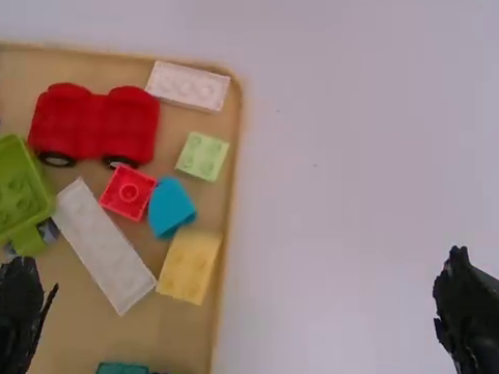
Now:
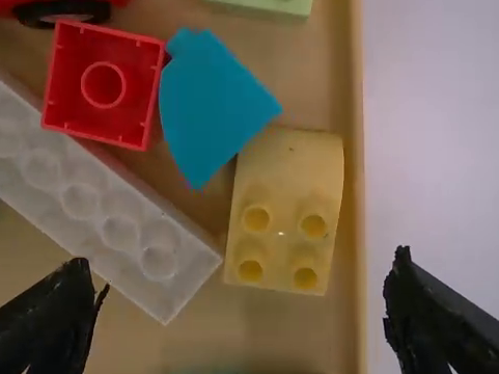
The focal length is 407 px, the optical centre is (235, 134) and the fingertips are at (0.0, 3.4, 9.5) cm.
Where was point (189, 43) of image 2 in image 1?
[167, 180]
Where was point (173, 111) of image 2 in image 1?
[155, 204]
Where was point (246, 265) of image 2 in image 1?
[167, 282]
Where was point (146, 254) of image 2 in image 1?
[122, 276]
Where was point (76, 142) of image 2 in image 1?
[107, 216]
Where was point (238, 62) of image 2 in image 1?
[185, 191]
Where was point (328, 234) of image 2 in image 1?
[205, 272]
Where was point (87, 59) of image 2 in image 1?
[125, 181]
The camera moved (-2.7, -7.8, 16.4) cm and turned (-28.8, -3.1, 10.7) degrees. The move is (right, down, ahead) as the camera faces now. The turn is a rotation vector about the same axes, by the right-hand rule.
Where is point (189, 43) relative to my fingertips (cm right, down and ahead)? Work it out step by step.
Same point in image 1: (167, 180)
Lens distortion: small
Corrected for the turn = (167, 180) rotated by (28.8, 3.1, -10.7) degrees = (176, -21)
Parallax in y = -21 - 43 = -64 px
Pixels from centre = -21 - 134 = -155 px
Depth = (focal length × move down - pixels from centre × move ahead) / parallax = (407 × (-7.8) - (-155) × 16.4) / (-64) = (-3174.6 - (-2542)) / (-64) = -632.6 / (-64) = 9.9 cm
Right of the camera = (x - centre x) × depth / focal length = (189 - 235) × 9.9 / 407 = -1.1 cm
Down from the camera = (y - centre y) × depth / focal length = (43 - 134) × 9.9 / 407 = -2.2 cm
Offset = (right, down, depth) - fingertips = (-1.1, -2.2, 9.9) - (0.0, 3.4, 9.5) = (-1.1, -5.6, 0.4) cm
Between the fingers? no
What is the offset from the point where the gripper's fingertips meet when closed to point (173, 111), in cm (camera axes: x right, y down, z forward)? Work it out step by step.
Same point in image 1: (155, 204)
Lens distortion: small
Corrected for the turn = (155, 204) rotated by (28.8, 3.1, -10.7) degrees = (171, 7)
Parallax in y = 7 - 111 = -104 px
Pixels from centre = 7 - 134 = -127 px
Depth = (focal length × move down - pixels from centre × move ahead) / parallax = (407 × (-7.8) - (-127) × 16.4) / (-104) = (-3174.6 - (-2082.8)) / (-104) = -1091.8 / (-104) = 10.5 cm
Right of the camera = (x - centre x) × depth / focal length = (173 - 235) × 10.5 / 407 = -1.6 cm
Down from the camera = (y - centre y) × depth / focal length = (111 - 134) × 10.5 / 407 = -0.6 cm
Offset = (right, down, depth) - fingertips = (-1.6, -0.6, 10.5) - (0.0, 3.4, 9.5) = (-1.6, -4.0, 1.0) cm
Between the fingers? no
